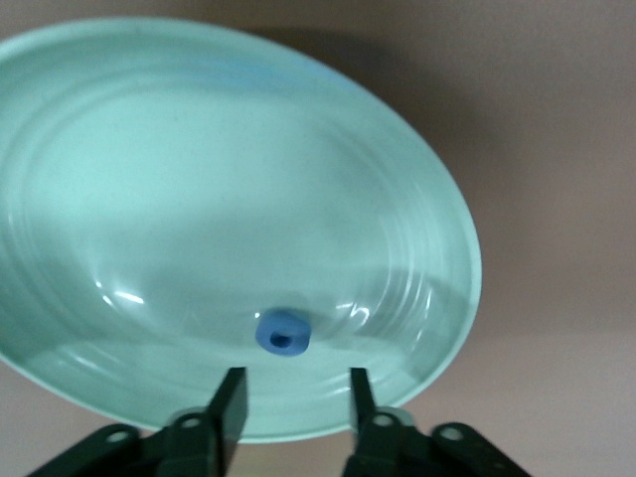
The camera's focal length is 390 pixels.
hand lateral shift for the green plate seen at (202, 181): 3 centimetres left
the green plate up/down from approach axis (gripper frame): 9 centimetres up
